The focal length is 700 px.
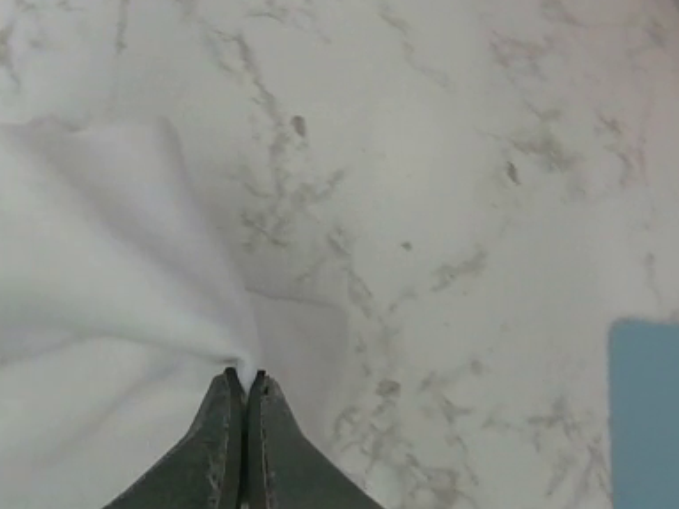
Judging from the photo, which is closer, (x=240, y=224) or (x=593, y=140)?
(x=240, y=224)

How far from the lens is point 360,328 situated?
0.379 meters

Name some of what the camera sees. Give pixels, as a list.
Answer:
- white cloth [46, 279]

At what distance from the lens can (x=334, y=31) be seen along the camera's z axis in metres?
0.441

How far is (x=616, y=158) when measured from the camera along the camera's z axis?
43.8cm

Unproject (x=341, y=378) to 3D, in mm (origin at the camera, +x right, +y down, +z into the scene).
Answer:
(0, 66, 368)

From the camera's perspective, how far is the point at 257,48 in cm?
43.0

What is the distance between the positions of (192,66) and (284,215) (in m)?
0.111

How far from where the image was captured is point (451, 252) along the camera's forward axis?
0.402 metres

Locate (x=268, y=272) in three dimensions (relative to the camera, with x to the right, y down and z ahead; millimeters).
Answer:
(-40, 10, 382)

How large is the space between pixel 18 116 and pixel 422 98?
0.241m

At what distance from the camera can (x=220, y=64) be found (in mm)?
422

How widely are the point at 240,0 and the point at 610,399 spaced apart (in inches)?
12.58

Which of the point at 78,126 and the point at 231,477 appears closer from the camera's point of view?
the point at 231,477

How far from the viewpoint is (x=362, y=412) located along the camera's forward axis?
1.193 ft

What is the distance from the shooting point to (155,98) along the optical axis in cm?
40.8

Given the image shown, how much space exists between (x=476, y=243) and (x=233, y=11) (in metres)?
0.207
